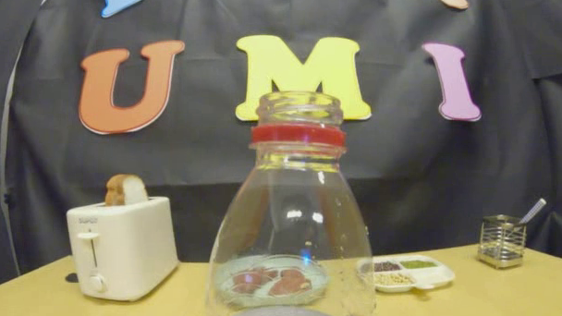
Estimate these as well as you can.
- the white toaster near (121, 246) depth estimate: 36.6 centimetres.
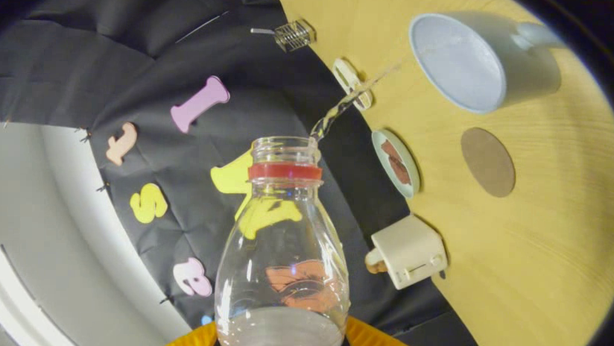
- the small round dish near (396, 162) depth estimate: 55.9 centimetres.
